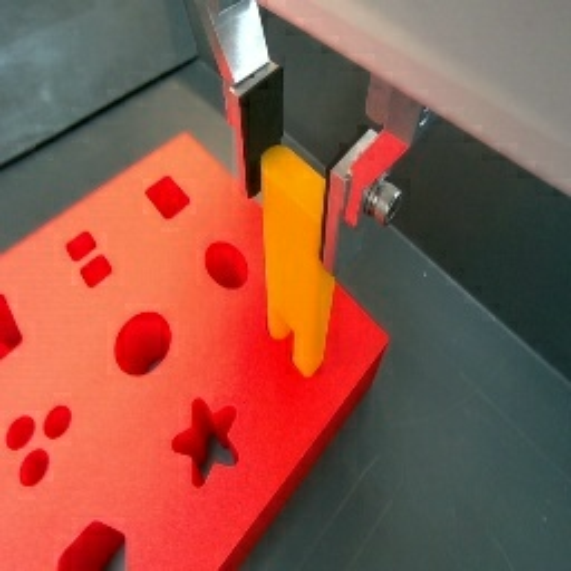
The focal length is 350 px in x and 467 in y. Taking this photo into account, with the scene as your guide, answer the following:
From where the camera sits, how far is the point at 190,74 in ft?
1.485

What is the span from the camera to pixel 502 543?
0.712ft

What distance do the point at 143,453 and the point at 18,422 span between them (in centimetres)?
7.8

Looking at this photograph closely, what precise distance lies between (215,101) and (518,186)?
0.330 m

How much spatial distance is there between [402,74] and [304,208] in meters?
0.068

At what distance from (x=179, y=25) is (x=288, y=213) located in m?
0.412

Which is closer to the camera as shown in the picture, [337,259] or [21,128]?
[337,259]

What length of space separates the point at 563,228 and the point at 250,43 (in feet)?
0.763

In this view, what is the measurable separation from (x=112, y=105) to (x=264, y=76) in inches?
14.42

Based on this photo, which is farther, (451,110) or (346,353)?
(346,353)

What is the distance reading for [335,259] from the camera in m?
0.128

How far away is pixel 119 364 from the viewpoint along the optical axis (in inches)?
8.60

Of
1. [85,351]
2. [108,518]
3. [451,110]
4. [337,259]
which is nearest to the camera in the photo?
[451,110]

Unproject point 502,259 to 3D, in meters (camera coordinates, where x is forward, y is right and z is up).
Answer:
(0.271, 0.176, 0.015)

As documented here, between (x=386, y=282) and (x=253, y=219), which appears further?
(x=386, y=282)

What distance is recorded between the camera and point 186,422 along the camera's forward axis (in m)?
0.200

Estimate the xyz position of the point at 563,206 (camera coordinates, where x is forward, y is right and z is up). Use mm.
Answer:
(229, 189, 39)

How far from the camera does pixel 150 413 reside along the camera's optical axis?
7.96 inches

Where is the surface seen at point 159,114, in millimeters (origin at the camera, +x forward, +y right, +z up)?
(414, -143, 153)

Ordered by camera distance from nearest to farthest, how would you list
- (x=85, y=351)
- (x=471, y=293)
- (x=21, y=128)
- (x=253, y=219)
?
(x=85, y=351) < (x=253, y=219) < (x=471, y=293) < (x=21, y=128)

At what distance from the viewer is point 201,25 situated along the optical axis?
0.444 m

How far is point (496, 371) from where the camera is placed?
0.882 ft

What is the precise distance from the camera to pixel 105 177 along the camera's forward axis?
0.364 meters
